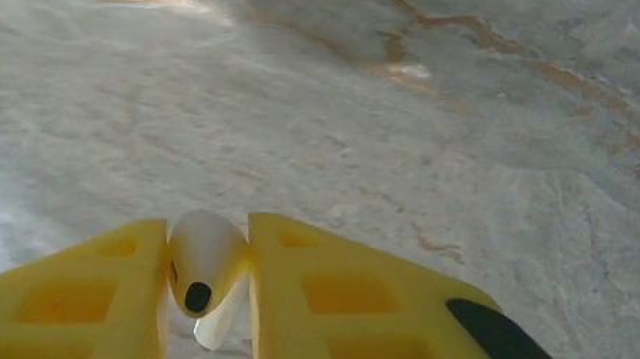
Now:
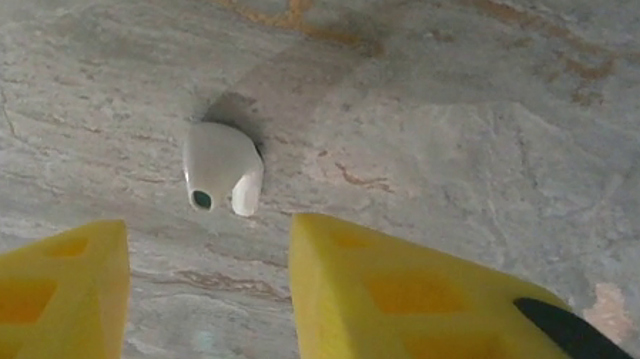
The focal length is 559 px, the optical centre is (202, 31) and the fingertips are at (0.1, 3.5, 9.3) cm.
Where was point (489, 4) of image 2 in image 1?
[554, 71]
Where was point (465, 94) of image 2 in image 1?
[534, 159]
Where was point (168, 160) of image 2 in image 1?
[258, 201]
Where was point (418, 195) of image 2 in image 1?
[489, 271]
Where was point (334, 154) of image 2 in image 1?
[410, 212]
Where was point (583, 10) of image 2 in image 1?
[637, 84]
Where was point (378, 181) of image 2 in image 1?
[450, 249]
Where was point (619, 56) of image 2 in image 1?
out of view
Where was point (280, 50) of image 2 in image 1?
[373, 97]
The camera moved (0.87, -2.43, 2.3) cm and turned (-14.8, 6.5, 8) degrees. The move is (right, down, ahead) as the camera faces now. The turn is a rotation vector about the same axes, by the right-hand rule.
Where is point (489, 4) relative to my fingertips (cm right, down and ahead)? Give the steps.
Same point in image 1: (554, 71)
Lens distortion: small
Corrected for the turn = (554, 71) rotated by (14.8, -6.5, -8) degrees = (471, -116)
Disparity in y = -116 - 4 = -120 px
Pixels from centre = -116 - 31 = -147 px
Depth = (focal length × move down - pixels from centre × move ahead) / disparity = (559 × (-2.43) - (-147) × 2.3) / (-120) = (-1358.37 - (-338.1)) / (-120) = -1020.27 / (-120) = 8.5 cm
Right of the camera = (x - centre x) × depth / focal length = (489 - 202) × 8.5 / 559 = 4.4 cm
Down from the camera = (y - centre y) × depth / focal length = (4 - 31) × 8.5 / 559 = -0.4 cm
From the fingertips = (right, down, depth) - fingertips = (4.4, -0.4, 8.5) - (0.1, 3.5, 9.3) = (4.3, -3.9, -0.8) cm
Would the fingertips close on that exact spot? no
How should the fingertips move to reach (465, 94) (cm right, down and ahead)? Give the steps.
Same point in image 1: (534, 159)
Lens distortion: small
Corrected for the turn = (534, 159) rotated by (14.8, -6.5, -8) degrees = (453, -30)
Disparity in y = -30 - 94 = -124 px
Pixels from centre = -30 - 31 = -61 px
Depth = (focal length × move down - pixels from centre × move ahead) / disparity = (559 × (-2.43) - (-61) × 2.3) / (-124) = (-1358.37 - (-140.3)) / (-124) = -1218.07 / (-124) = 9.8 cm
Right of the camera = (x - centre x) × depth / focal length = (465 - 202) × 9.8 / 559 = 4.6 cm
Down from the camera = (y - centre y) × depth / focal length = (94 - 31) × 9.8 / 559 = 1.1 cm
From the fingertips = (right, down, depth) - fingertips = (4.6, 1.1, 9.8) - (0.1, 3.5, 9.3) = (4.5, -2.4, 0.5) cm
Would the fingertips close on that exact spot? no
